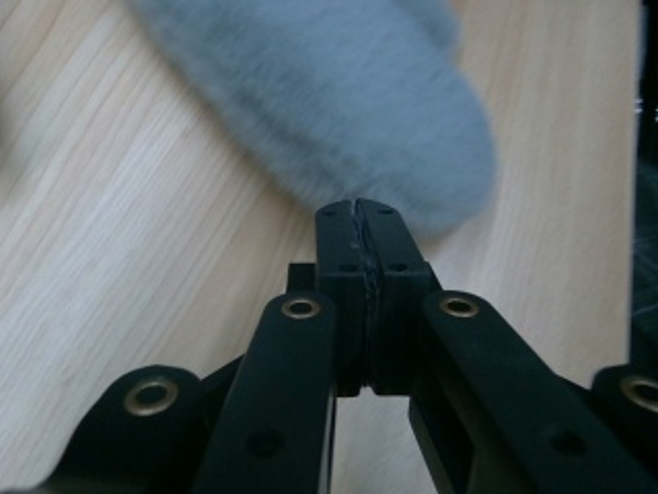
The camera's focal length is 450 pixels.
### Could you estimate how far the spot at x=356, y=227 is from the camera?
around 10.4 cm

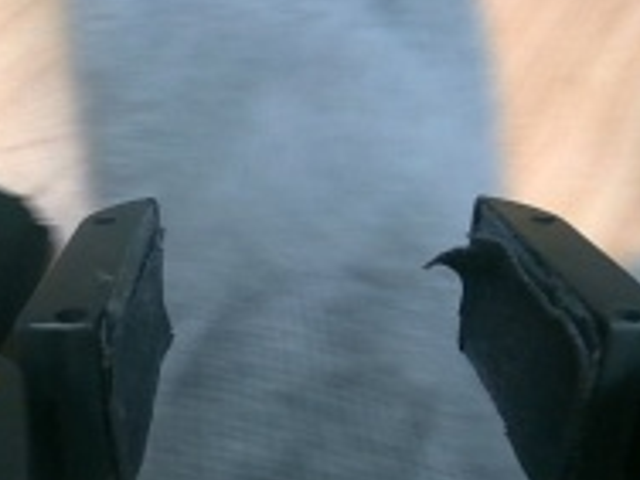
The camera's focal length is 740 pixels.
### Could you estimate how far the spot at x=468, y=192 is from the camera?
around 17.7 cm

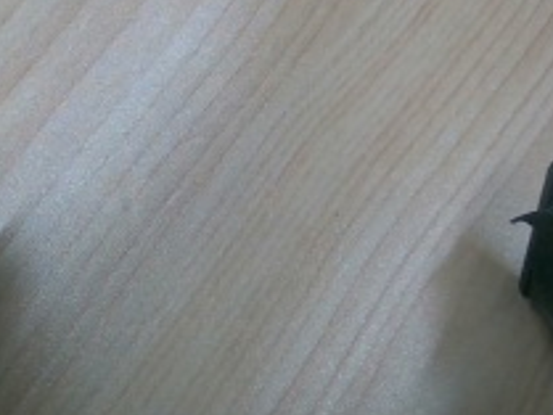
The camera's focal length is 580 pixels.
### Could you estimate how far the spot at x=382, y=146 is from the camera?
around 10.9 cm

